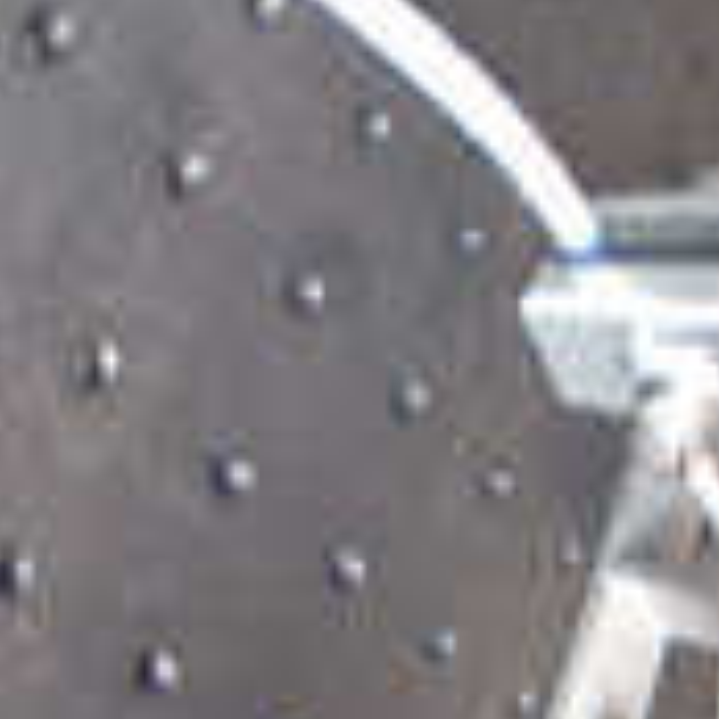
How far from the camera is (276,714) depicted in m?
0.13

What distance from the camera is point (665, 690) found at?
19.4cm

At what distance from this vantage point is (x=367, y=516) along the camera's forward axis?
0.14m

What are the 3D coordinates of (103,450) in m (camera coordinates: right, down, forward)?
(-0.035, 0.010, 0.116)

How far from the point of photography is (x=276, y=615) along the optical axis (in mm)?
133

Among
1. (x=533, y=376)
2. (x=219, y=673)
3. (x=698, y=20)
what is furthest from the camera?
(x=698, y=20)

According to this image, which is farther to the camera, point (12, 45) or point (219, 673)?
point (219, 673)

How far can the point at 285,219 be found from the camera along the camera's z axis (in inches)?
5.21

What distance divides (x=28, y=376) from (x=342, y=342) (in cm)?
5.1

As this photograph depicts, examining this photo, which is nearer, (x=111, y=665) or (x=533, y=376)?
(x=111, y=665)

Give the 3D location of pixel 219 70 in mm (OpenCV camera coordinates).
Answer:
(-21, -32, 125)

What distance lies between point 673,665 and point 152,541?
0.14 meters

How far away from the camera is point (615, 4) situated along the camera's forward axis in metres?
0.18

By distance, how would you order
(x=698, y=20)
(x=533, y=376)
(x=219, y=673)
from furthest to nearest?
(x=698, y=20) > (x=533, y=376) > (x=219, y=673)

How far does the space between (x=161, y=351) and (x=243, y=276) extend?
1.6cm

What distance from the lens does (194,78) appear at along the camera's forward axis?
123 millimetres

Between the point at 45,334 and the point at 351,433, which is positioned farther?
the point at 351,433

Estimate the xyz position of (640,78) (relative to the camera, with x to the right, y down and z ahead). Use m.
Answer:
(0.063, -0.047, 0.184)

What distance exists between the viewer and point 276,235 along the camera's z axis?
0.432 feet

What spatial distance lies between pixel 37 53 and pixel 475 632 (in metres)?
0.11

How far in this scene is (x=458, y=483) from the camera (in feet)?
0.51

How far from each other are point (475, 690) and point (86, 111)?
0.338 ft
